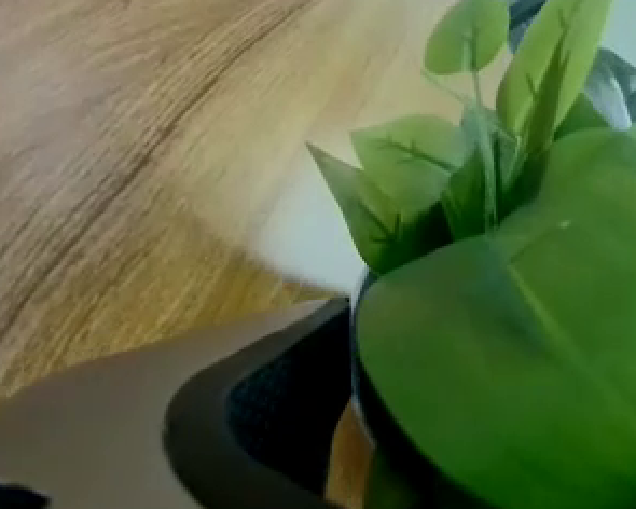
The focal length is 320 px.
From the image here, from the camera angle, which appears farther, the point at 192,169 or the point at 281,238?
the point at 281,238

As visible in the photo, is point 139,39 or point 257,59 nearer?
point 139,39

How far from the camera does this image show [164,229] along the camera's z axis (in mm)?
126

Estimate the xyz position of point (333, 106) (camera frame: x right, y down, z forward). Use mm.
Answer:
(8, -89, 184)

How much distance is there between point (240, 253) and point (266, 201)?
0.027 metres

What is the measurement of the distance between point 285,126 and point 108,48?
3.59 inches

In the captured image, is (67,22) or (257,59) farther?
(257,59)

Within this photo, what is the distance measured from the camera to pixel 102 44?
10.4 centimetres

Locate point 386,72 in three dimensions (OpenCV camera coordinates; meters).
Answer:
(0.056, -0.146, 0.232)

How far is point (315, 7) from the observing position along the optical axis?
189 millimetres

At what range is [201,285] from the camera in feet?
0.432

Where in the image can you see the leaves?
(557, 326)

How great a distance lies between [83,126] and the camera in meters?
0.106

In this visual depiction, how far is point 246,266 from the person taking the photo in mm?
141

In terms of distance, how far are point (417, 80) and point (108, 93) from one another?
25.8 cm

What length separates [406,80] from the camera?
0.821ft

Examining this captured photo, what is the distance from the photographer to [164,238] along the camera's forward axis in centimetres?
12.6

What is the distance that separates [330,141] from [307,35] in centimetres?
7.8
